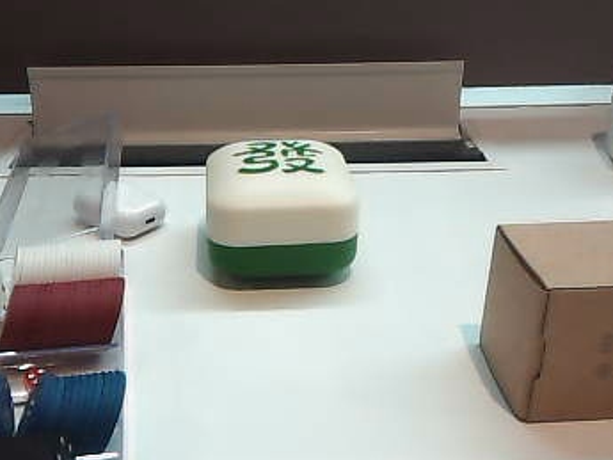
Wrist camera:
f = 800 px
Tell me how far into the scene the surface at (25, 118) sits, measured from the camera. In cm, please. Return JSON. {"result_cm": 72.8}
how far between the surface at (212, 6) and the surface at (606, 430)
In cm, please. Return JSON. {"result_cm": 49.0}
Depth of the surface at (212, 6) from the viewer (cm)? Return JSON. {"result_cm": 69.9}
